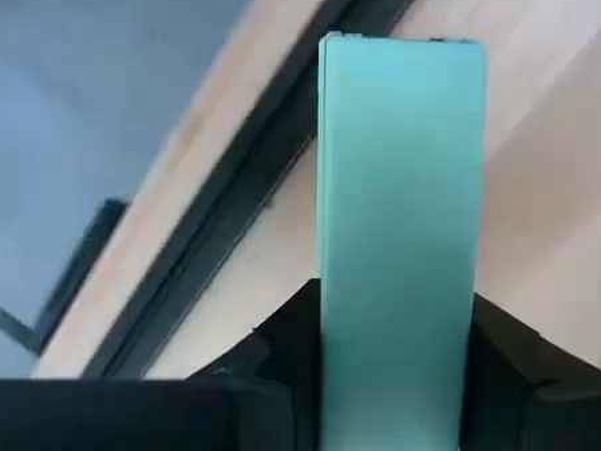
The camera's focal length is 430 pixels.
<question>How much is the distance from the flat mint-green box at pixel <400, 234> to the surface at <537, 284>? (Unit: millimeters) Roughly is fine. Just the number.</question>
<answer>106</answer>
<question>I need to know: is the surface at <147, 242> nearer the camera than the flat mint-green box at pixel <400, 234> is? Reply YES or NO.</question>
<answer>NO</answer>
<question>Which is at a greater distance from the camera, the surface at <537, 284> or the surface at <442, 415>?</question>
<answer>surface at <537, 284></answer>
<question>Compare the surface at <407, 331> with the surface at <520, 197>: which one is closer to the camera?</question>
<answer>surface at <407, 331></answer>
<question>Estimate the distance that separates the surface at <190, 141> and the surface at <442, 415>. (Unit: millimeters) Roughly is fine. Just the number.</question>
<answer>120</answer>
